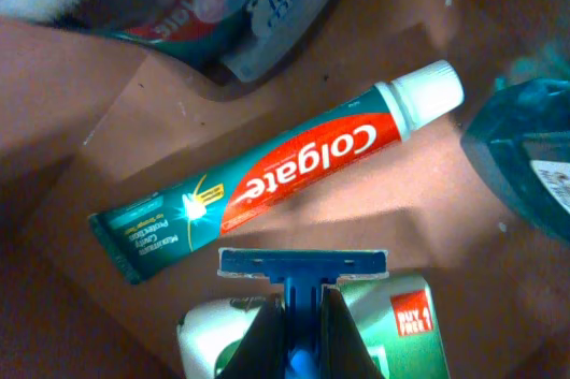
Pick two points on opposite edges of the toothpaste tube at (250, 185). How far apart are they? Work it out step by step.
True span ≈ 14.4 cm
Edges: (108, 251), (461, 89)
Span in the image = √((461 - 108)² + (251 - 89)²) = 388 px
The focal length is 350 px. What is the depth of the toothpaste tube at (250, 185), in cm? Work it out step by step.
Distance = focal length × true span / span in the image = 350 × 14.4 / 388 = 13.0 cm
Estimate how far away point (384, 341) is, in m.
0.11
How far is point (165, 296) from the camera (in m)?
0.15
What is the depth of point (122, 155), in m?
0.14
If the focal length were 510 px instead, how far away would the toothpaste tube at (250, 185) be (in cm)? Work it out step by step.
Distance = focal length × true span / span in the image = 510 × 14.4 / 388 = 18.9 cm
